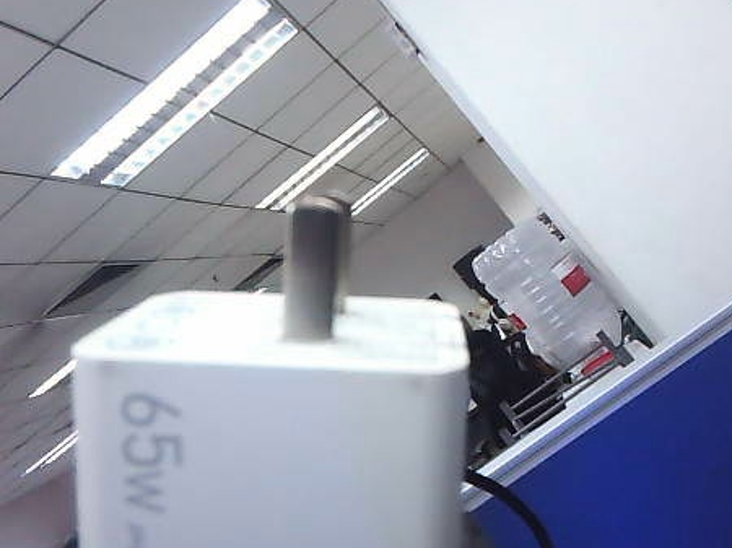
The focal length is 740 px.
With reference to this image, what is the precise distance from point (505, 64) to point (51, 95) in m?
1.40

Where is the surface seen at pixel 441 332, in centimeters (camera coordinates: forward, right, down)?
(9.2, 0.9, 0.7)

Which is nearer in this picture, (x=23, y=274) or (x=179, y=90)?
(x=179, y=90)

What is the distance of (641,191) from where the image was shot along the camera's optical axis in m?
1.67

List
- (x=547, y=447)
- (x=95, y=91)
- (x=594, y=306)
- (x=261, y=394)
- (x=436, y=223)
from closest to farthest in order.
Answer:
(x=261, y=394), (x=547, y=447), (x=594, y=306), (x=95, y=91), (x=436, y=223)

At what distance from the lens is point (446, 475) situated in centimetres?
8.1

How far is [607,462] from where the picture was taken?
70.6 centimetres

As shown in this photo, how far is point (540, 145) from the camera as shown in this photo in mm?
1721

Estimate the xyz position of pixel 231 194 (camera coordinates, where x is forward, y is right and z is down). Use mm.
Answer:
(3706, -679, -403)

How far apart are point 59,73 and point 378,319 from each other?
2364 mm

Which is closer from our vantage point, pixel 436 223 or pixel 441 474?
pixel 441 474

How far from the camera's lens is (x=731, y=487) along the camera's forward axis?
69.2 cm

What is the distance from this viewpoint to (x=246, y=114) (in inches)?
121.65

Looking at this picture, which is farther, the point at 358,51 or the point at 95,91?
the point at 358,51

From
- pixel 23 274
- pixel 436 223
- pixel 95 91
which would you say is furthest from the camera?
pixel 436 223

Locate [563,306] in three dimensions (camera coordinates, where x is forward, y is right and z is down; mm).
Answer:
(1951, 515, 84)

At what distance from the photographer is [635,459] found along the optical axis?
702mm

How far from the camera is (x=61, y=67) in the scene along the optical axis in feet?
7.10

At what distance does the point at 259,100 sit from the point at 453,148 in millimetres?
2306

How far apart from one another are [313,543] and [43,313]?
3.69 meters

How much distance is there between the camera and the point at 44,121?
2318 mm

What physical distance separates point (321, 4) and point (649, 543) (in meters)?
2.48

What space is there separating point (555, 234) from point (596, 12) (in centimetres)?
57.0
